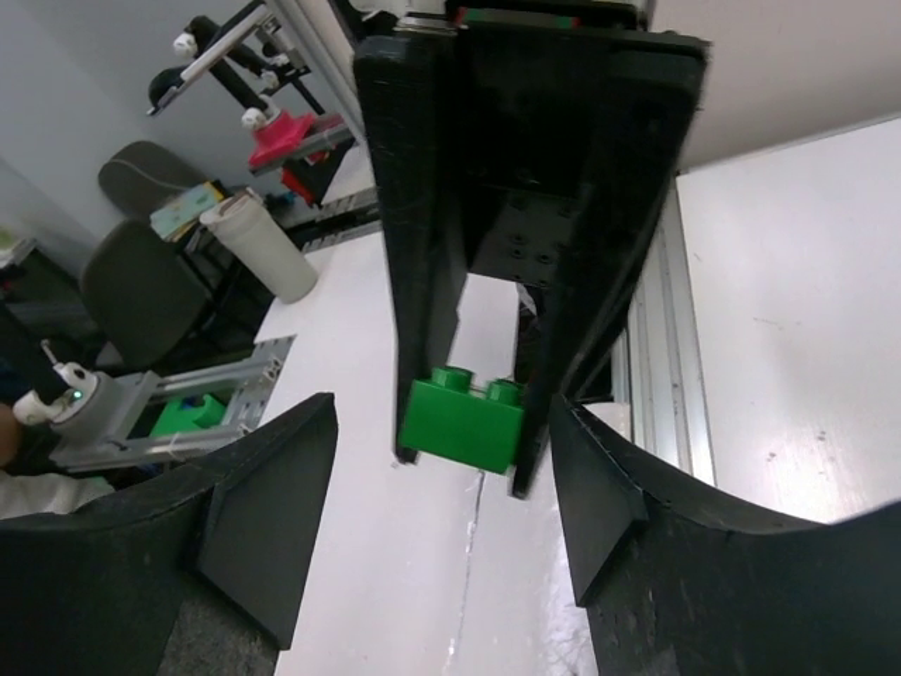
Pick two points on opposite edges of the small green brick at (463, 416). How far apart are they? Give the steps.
Real size ≈ 3.1 cm
Endpoints: (410, 402), (518, 431)
Size in pixels = sqrt((518 - 410)^2 + (431 - 402)^2) = 112 px
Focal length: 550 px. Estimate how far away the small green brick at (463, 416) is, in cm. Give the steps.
Depth = focal length * real size / size in pixels = 550 * 3.1 / 112 = 15.2 cm
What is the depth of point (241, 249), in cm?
85.2
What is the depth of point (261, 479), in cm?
9.4
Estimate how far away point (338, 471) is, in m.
0.647
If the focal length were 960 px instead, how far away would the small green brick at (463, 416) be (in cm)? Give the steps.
Depth = focal length * real size / size in pixels = 960 * 3.1 / 112 = 26.6 cm
